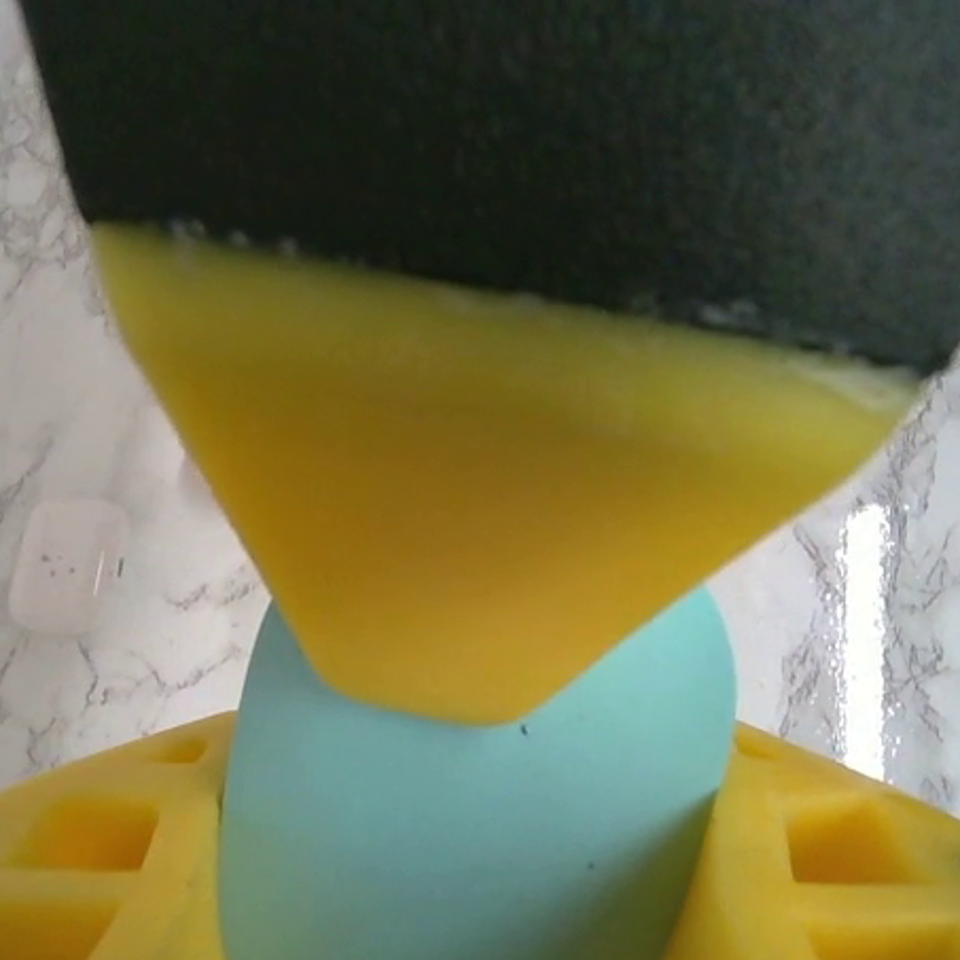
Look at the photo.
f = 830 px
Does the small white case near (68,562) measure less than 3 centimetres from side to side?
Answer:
no
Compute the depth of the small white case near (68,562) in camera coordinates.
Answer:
It's 352 millimetres away.
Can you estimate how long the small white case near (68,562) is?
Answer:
Around 61 millimetres, longest side.
